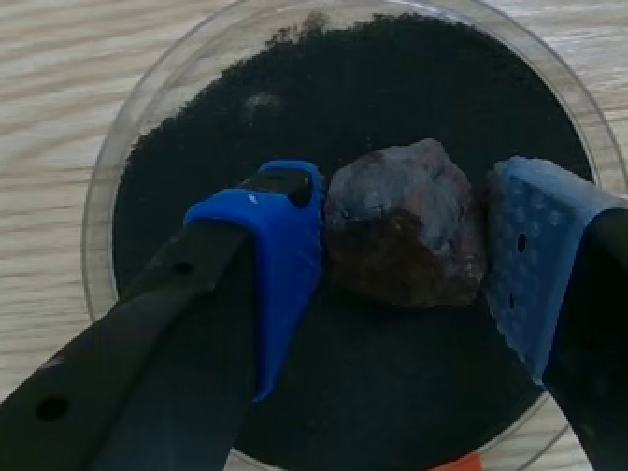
[INFO] depth at the mineral located at (395, 221): 129 millimeters
[INFO] the point at (522, 178) ↔ the mineral located at (395, 221) distance: 23 millimeters
[INFO] range to the point at (494, 109): 128 millimeters
[INFO] viewer distance to the point at (318, 432): 137 millimeters
[INFO] range the point at (494, 109) to the point at (341, 135): 27 millimeters
[INFO] depth to the point at (522, 178): 127 millimeters
